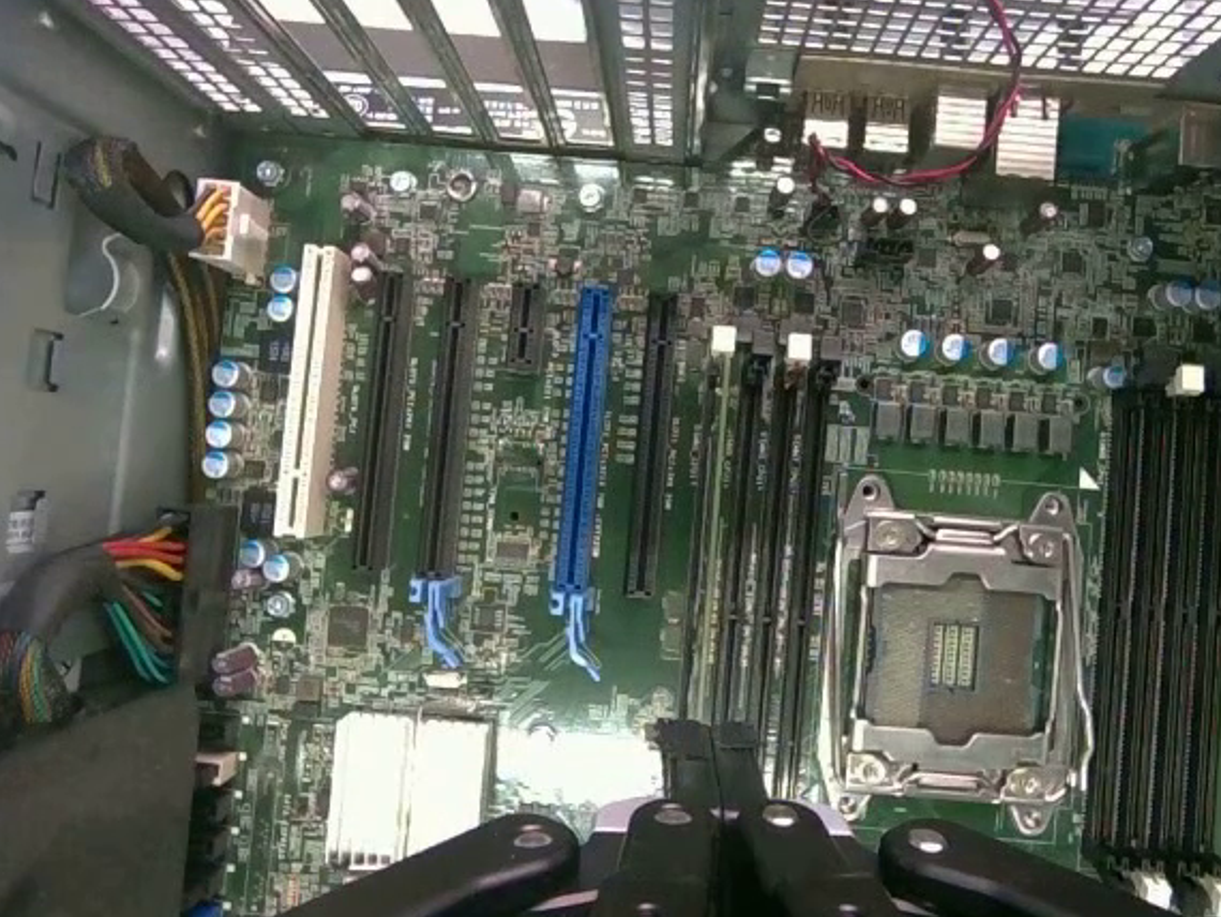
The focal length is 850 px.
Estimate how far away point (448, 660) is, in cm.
23.8
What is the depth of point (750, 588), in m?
0.254
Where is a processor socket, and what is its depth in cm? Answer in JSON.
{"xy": [952, 660], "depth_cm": 25.2}
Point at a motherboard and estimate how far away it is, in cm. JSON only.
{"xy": [598, 453], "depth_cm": 25.5}
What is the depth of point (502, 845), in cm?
8.9
